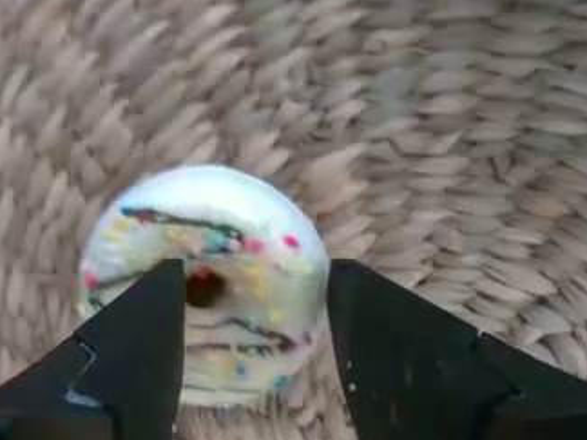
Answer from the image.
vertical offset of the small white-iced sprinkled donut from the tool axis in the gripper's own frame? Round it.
up: 1 cm
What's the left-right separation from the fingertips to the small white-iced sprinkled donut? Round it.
left: 1 cm
